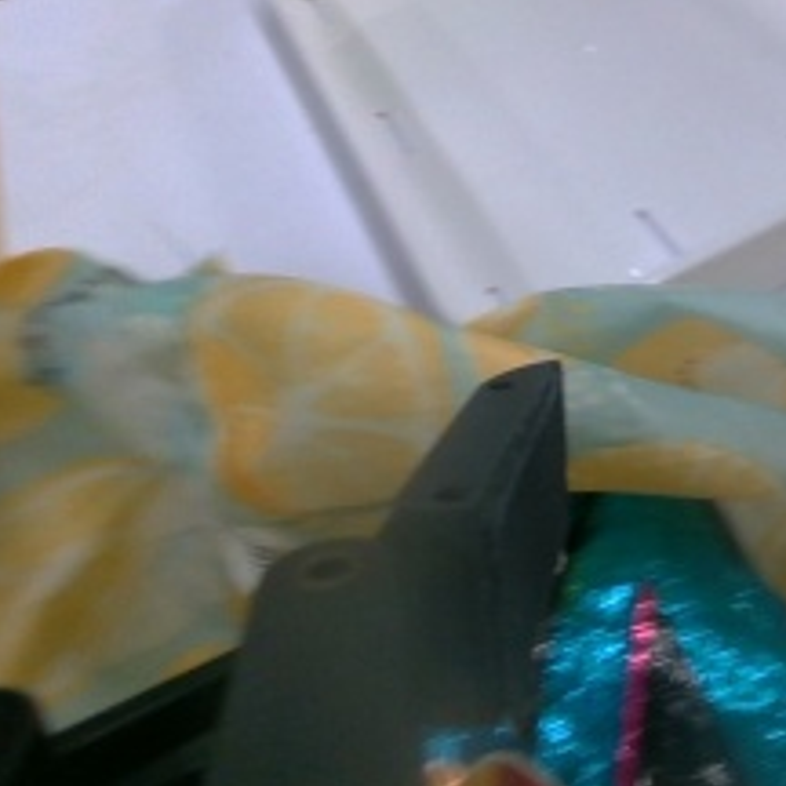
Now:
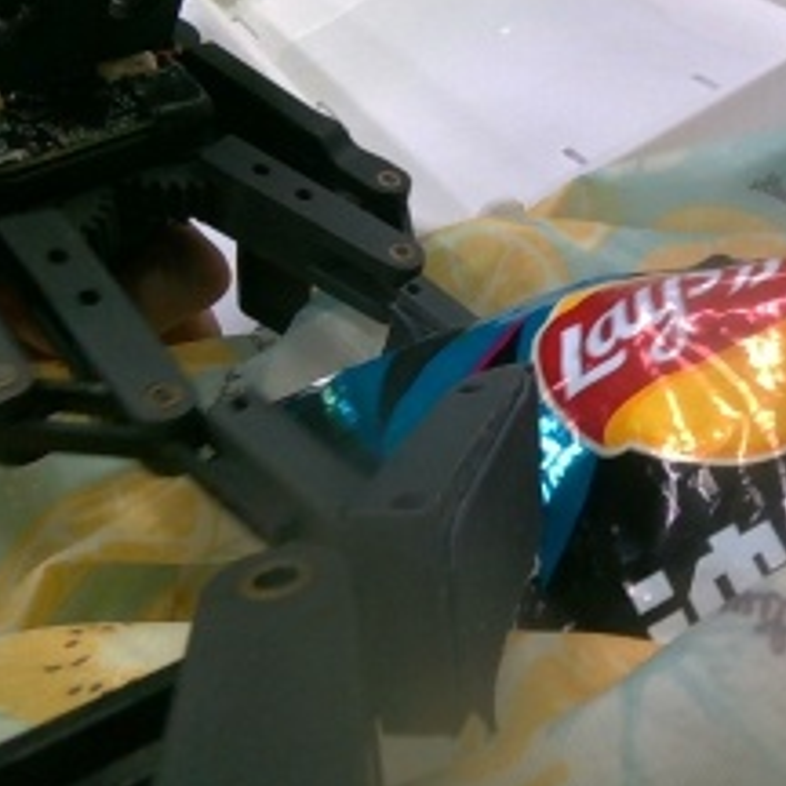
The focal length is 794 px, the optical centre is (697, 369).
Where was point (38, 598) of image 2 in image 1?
out of view
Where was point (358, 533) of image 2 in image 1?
on the gripper
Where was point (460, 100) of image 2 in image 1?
[529, 128]
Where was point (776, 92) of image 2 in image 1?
out of view
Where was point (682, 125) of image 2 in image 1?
[774, 225]
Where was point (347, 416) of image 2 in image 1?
hidden
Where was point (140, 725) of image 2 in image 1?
on the gripper
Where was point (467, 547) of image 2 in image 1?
on the gripper
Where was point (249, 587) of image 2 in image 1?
on the gripper
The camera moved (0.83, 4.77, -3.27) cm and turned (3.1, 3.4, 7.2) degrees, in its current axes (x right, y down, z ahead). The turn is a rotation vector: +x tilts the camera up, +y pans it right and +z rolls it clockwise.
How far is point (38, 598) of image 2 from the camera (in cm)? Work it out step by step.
Match in image 1: out of view, so can't triangulate
Depth ≈ 16.1 cm
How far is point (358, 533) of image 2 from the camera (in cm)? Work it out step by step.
Match in image 1: it moves with the camera, so can't triangulate
Depth ≈ 6.5 cm
